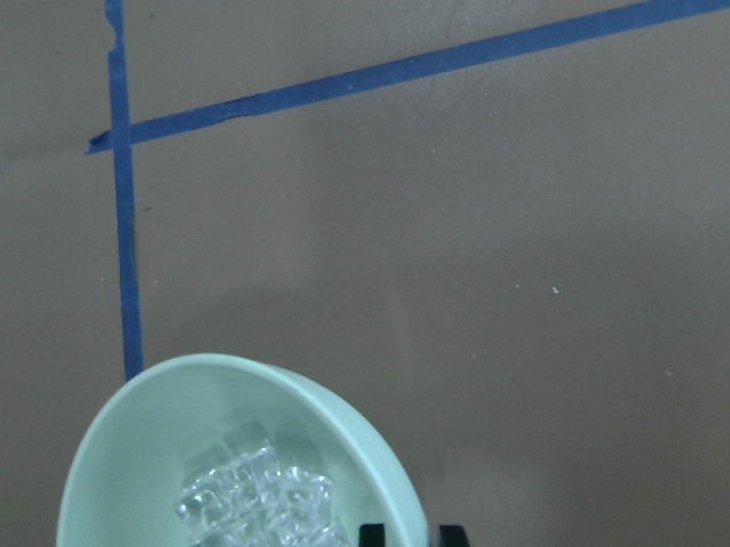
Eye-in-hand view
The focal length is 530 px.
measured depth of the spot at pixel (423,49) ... 0.222 meters
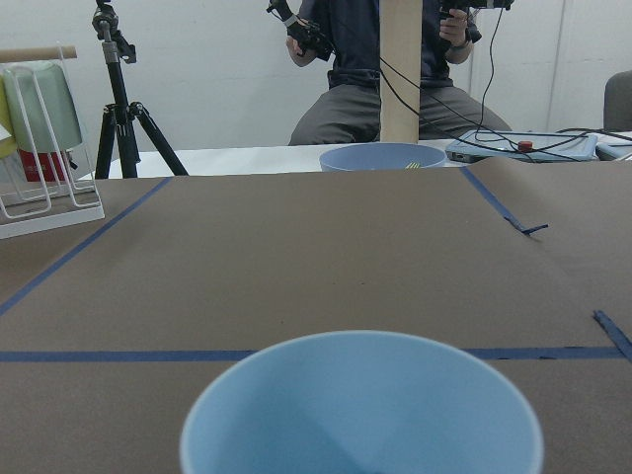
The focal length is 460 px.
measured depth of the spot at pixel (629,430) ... 0.202 meters
